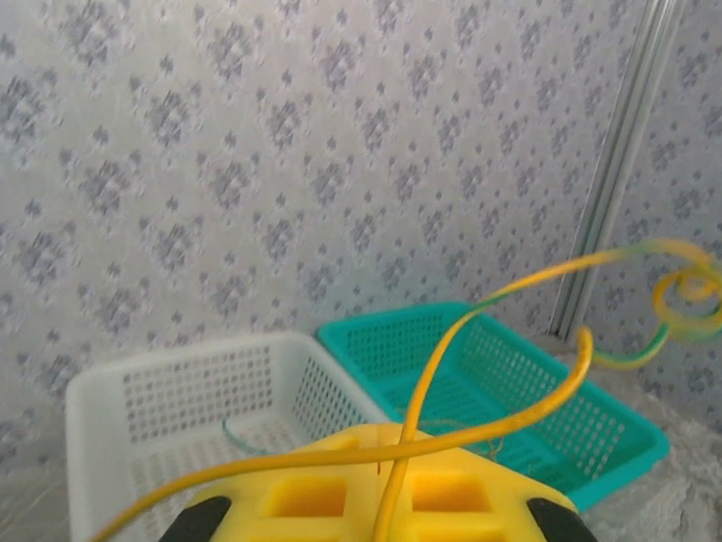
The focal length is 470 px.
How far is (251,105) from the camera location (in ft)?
1.565

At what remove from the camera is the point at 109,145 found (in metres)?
0.426

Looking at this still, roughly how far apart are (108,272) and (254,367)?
0.648ft

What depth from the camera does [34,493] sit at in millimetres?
463

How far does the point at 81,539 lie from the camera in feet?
1.033

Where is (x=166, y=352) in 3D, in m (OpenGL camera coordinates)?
(-0.217, -0.091, -0.524)

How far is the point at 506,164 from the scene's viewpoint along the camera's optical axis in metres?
0.695

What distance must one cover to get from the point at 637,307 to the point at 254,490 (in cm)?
89.8

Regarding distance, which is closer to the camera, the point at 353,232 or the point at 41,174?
the point at 41,174

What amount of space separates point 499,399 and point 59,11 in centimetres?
64.7

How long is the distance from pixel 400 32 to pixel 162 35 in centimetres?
25.5

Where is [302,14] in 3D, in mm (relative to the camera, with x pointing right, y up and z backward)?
(-59, 256, -468)

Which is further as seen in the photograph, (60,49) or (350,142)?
(350,142)

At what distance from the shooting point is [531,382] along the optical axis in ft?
2.014

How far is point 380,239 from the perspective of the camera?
62.6 centimetres

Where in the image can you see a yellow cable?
(511, 422)

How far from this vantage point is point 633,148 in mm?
781

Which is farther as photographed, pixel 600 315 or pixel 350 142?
pixel 600 315
